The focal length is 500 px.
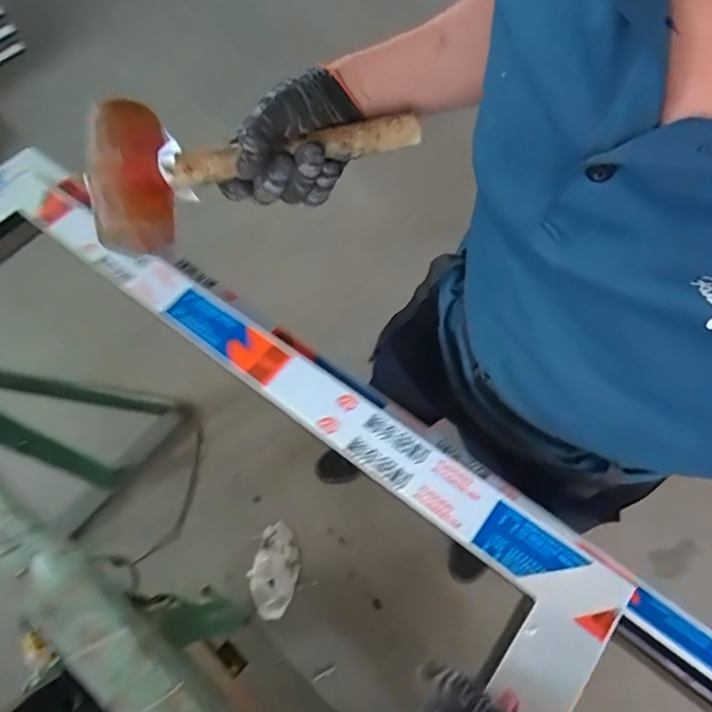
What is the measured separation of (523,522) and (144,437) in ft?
4.40

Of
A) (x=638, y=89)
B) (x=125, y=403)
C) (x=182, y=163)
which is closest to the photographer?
(x=638, y=89)

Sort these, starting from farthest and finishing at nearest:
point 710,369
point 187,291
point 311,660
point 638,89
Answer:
point 311,660
point 187,291
point 710,369
point 638,89

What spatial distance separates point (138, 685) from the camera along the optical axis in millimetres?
487

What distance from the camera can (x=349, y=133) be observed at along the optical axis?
1.383 feet

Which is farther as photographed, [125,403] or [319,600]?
[125,403]

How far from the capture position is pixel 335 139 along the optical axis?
16.56 inches

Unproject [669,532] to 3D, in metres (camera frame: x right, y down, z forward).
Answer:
(0.795, 0.448, 1.261)

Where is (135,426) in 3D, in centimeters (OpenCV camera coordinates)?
(-64.0, 20.6, 144.7)

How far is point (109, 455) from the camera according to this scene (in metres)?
1.43

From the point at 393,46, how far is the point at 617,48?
0.29 metres

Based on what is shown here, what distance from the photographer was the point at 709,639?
0.44 m

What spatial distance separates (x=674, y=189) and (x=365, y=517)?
1233mm

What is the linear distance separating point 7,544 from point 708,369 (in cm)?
66.4

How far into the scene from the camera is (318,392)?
1.519 ft

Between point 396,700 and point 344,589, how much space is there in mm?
272

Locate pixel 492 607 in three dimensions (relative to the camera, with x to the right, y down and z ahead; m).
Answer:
(0.352, 0.648, 1.285)

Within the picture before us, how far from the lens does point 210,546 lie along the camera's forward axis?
1293mm

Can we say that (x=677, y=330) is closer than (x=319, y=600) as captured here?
Yes

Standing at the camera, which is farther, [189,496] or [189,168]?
[189,496]

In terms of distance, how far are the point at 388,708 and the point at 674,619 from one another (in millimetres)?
947

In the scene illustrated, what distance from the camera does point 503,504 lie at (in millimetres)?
394

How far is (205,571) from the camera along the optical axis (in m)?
1.25
